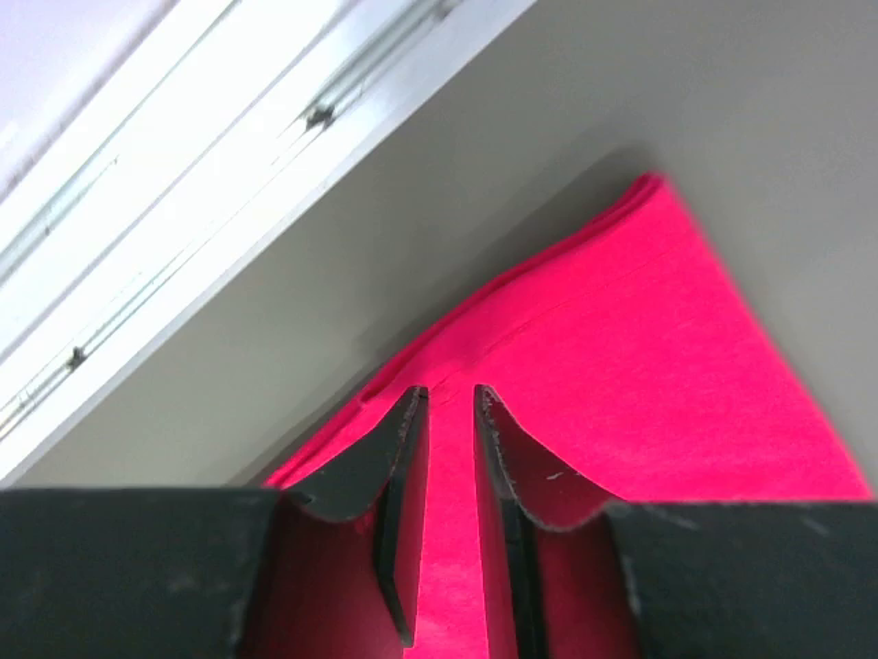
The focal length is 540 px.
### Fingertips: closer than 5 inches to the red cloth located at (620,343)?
Yes

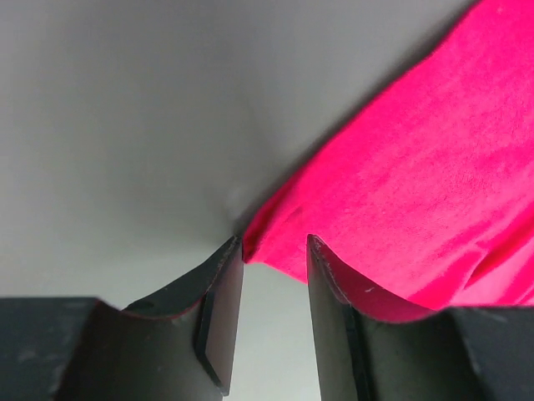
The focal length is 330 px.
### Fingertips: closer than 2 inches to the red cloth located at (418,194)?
No

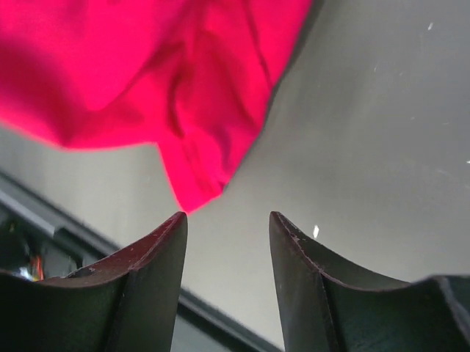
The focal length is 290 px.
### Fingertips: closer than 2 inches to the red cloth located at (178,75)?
No

